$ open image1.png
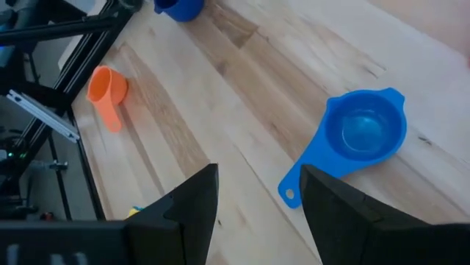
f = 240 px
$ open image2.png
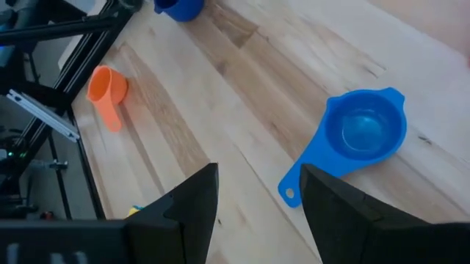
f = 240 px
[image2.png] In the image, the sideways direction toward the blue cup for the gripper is right.
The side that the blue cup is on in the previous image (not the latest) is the right.
